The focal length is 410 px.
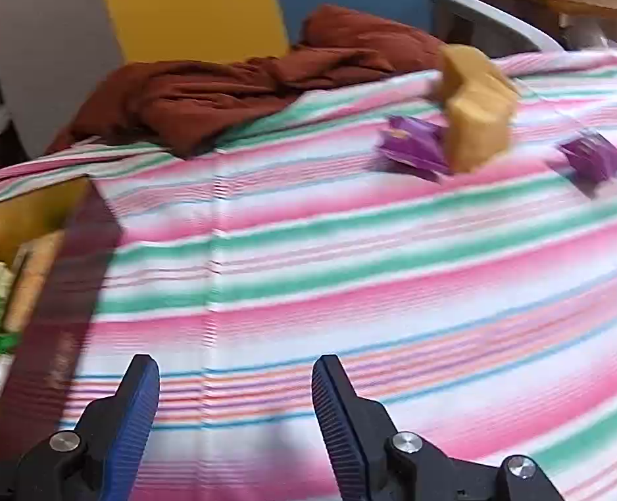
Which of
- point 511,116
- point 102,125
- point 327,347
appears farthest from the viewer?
point 102,125

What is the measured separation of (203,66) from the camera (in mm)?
378

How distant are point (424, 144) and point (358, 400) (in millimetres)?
236

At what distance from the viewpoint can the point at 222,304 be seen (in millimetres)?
228

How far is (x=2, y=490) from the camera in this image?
5.3 centimetres

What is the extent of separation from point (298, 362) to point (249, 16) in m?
0.839

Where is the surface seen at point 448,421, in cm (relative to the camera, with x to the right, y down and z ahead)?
(6.6, 7.6, 16.5)

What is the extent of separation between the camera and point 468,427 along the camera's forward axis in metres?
0.161

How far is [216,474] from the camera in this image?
0.509 feet

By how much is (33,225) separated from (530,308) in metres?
0.370

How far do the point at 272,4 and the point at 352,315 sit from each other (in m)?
0.821

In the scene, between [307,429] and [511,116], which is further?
[511,116]

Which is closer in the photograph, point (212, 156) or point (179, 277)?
point (179, 277)

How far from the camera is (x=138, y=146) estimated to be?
1.276 feet

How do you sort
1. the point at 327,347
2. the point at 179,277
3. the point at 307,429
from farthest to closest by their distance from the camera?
the point at 179,277 > the point at 327,347 > the point at 307,429

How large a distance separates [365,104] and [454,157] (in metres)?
0.128

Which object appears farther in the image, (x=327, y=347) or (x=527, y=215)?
(x=527, y=215)

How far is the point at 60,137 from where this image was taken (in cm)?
66.9

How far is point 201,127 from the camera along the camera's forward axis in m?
0.336

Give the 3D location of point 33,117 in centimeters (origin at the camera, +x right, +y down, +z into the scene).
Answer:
(-70.3, -36.1, 83.6)

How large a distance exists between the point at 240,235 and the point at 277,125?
0.461ft

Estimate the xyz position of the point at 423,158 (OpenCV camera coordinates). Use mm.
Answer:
(88, -68, 289)

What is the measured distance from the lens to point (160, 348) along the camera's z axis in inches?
8.19
